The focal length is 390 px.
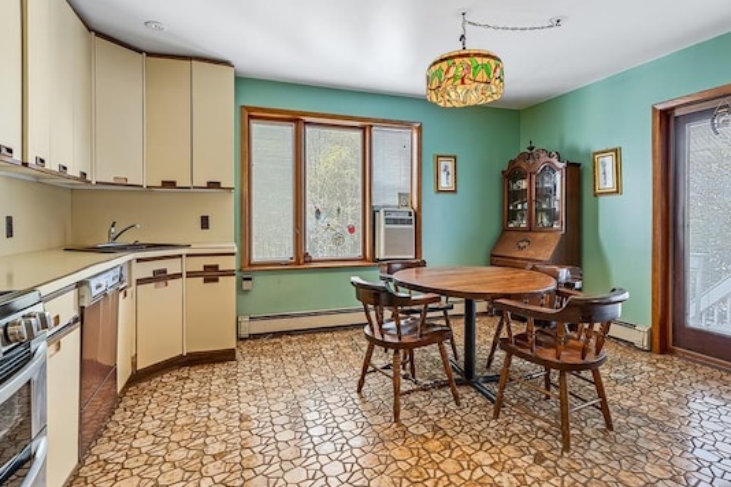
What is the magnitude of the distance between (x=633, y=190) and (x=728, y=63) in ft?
3.73

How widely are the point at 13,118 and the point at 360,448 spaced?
7.45 ft

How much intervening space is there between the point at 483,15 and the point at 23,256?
10.5 feet

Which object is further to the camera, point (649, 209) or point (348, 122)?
point (348, 122)

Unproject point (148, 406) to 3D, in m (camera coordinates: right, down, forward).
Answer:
(-1.34, 1.01, 2.47)

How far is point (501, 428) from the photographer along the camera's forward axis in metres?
2.17

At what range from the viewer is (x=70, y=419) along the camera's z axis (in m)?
1.71

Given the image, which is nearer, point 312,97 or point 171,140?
point 171,140

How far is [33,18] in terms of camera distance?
1.91 meters

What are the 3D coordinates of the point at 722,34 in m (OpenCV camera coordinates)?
(2.64, -1.55, 2.83)

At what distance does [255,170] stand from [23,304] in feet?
9.35

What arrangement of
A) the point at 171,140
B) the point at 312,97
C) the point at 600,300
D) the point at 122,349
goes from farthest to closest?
the point at 312,97 → the point at 171,140 → the point at 122,349 → the point at 600,300

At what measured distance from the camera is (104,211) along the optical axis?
3.20 metres

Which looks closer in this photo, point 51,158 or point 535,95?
point 51,158

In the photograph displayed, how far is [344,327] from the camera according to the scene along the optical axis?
13.7ft

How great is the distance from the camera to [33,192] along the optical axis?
2.53m

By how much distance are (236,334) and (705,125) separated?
14.0 feet

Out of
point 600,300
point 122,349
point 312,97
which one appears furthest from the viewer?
point 312,97

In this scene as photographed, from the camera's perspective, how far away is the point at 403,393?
242 centimetres

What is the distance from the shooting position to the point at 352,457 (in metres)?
1.93

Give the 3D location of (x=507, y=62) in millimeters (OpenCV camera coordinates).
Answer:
(1247, -1599, 3392)

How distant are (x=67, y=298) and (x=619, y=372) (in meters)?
3.46

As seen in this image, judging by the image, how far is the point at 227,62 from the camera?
130 inches
